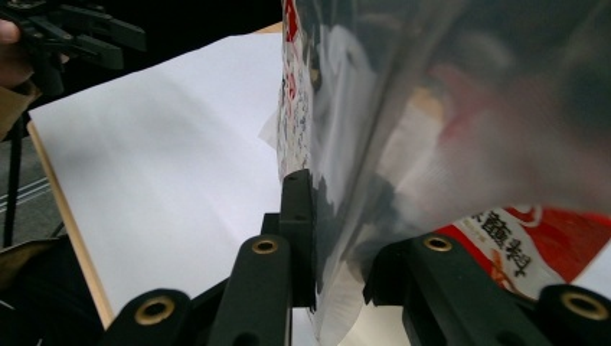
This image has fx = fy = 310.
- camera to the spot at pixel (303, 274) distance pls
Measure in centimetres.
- 8.2 cm.
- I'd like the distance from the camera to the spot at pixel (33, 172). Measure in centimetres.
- 132.6 cm.
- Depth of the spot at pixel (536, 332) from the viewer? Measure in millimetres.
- 48 mm.
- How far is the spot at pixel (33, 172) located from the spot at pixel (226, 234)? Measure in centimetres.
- 142.7 cm.
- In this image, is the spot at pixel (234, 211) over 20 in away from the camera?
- No.
